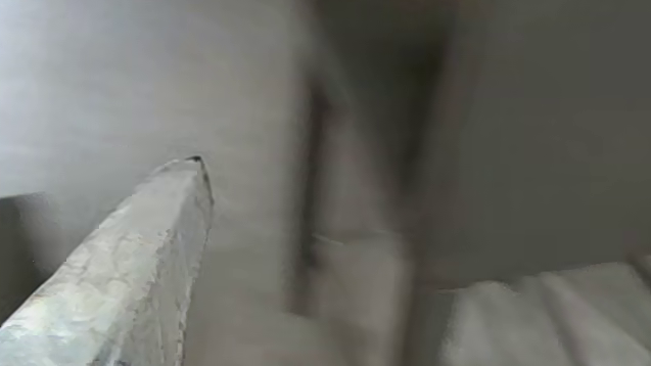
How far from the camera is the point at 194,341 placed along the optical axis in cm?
106.5

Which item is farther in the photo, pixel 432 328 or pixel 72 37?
pixel 72 37

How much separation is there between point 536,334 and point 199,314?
0.564m

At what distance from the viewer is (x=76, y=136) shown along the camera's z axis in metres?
1.442

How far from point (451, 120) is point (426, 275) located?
0.429 ft

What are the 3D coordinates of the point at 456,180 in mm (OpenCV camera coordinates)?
(80, -1, 403)

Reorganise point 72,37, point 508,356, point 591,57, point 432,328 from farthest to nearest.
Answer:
1. point 72,37
2. point 508,356
3. point 432,328
4. point 591,57

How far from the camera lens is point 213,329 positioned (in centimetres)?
108.4

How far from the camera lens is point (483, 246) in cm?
44.9

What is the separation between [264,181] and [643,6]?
3.501ft

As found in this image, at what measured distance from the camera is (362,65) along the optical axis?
0.637m

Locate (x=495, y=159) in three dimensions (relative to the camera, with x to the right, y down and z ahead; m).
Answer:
(0.103, -0.014, 0.396)

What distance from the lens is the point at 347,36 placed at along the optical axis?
0.684m

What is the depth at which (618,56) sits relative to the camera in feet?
1.185

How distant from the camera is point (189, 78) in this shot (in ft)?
5.366

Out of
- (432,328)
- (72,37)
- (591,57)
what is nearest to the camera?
(591,57)

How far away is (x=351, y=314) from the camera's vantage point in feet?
3.662

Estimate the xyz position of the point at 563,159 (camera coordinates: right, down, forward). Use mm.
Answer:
(150, -14, 408)

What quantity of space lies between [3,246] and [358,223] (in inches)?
35.27

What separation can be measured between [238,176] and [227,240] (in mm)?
180

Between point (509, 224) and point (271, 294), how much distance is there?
0.752m

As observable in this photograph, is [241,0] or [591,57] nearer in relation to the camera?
[591,57]

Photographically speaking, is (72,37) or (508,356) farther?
(72,37)
